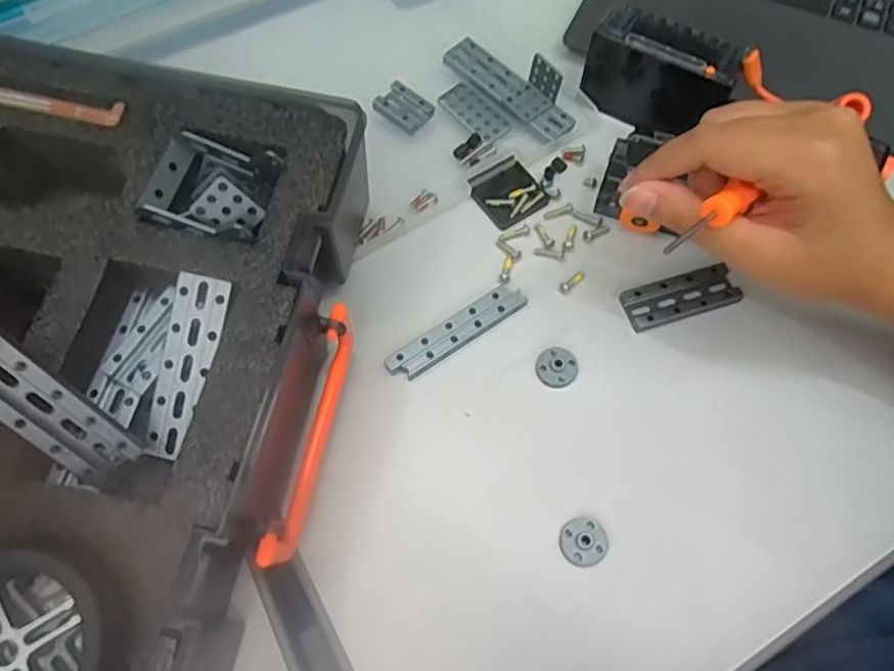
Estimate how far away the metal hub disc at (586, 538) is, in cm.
29.3
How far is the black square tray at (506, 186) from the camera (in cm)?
37.6
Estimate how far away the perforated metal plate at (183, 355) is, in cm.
26.4
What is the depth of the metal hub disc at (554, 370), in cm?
33.0
